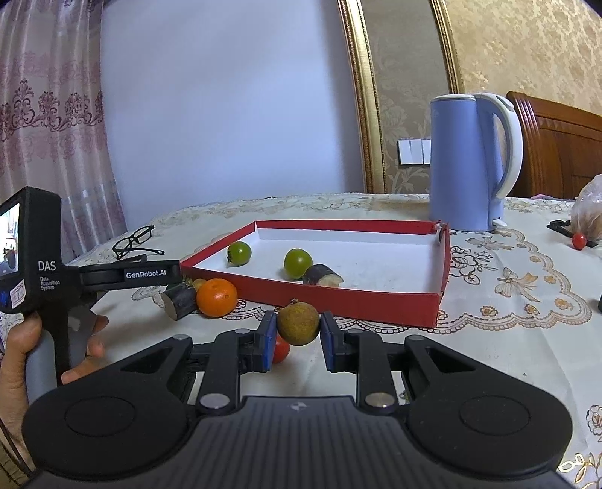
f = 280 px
Query: Tell me the distance from the viewpoint to pixel <364, 33>.
[A] 75.6 cm [B] 165.3 cm
Result: A
Query: Tell me the distance from the viewpoint to pixel <529, 312>.
[A] 20.1 cm [B] 10.3 cm
Result: A
Query: Tell me the distance from the viewpoint to pixel <516, 340>.
[A] 8.4 cm [B] 17.6 cm
Result: B
Query: Tell me the distance from the viewpoint to pixel <143, 335>.
[A] 26.7 cm [B] 51.8 cm
Result: A
Query: Tell me the distance from the viewpoint to pixel <375, 108>.
[A] 40.4 cm [B] 58.9 cm [C] 85.7 cm
Result: C
